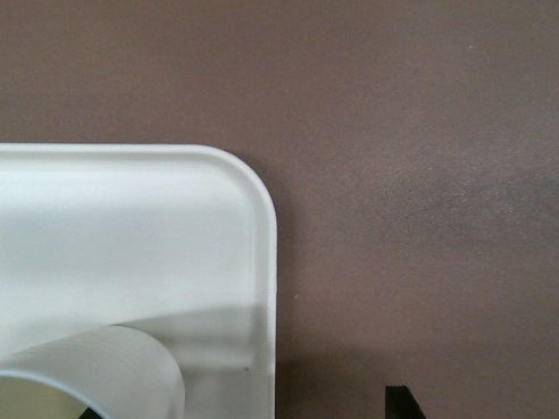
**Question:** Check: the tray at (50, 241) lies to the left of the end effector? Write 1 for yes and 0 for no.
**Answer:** 1

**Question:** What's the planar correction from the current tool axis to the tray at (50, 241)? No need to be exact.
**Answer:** left: 9cm / up: 5cm

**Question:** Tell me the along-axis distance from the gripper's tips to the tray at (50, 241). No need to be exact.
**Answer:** about 3cm

